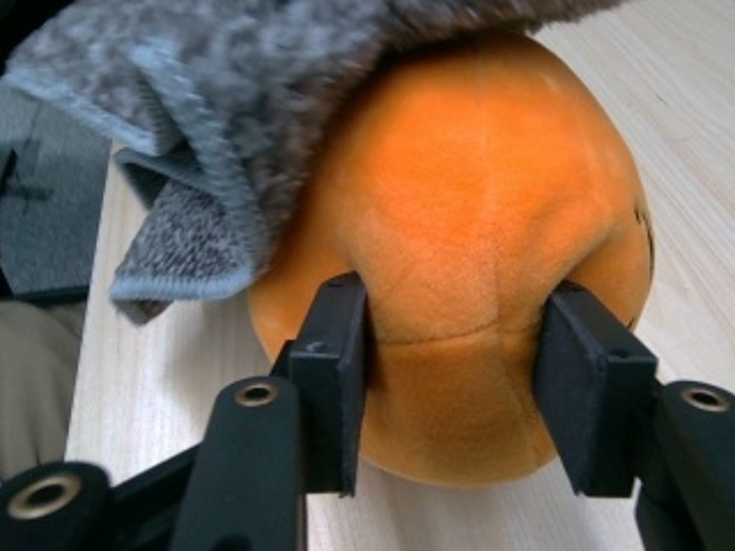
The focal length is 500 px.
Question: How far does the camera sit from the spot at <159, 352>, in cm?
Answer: 20.0

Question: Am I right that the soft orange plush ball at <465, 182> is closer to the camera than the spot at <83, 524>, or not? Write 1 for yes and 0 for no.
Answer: 0

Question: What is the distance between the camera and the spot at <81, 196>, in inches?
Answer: 47.7

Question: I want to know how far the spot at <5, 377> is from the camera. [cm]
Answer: 27.1

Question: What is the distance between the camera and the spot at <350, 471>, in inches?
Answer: 3.0

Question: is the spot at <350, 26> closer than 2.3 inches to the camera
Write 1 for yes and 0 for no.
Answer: 0

